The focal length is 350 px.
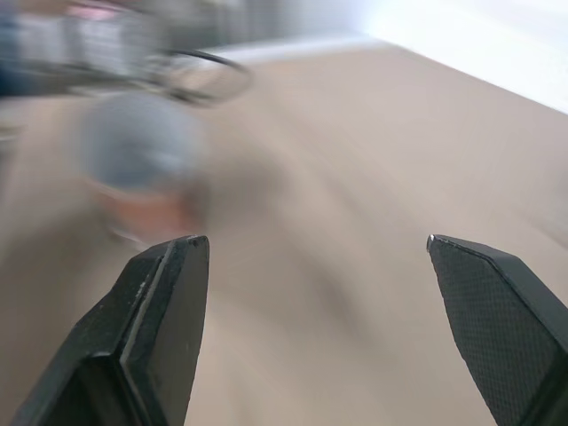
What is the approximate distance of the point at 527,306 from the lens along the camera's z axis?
6.3 centimetres

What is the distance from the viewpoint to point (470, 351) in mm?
80

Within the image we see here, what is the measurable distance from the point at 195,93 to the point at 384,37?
1.645 ft

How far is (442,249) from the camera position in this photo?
0.314 ft

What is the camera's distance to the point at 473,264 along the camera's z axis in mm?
80

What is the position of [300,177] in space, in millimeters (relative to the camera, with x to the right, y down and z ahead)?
(16, -40, 382)

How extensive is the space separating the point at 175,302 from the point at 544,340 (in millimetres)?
67

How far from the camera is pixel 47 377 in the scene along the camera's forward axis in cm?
5.3

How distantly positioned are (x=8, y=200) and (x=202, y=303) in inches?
14.79

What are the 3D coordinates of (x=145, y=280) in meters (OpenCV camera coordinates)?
(-0.027, 0.013, 0.067)

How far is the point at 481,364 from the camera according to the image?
0.076 meters

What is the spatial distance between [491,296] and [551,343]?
16 mm

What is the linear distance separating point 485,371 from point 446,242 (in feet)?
0.107

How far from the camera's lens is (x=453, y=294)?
89mm

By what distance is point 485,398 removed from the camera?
0.074 metres

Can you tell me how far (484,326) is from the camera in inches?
2.95

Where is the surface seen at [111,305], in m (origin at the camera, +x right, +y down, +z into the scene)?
(-0.031, 0.016, 0.061)
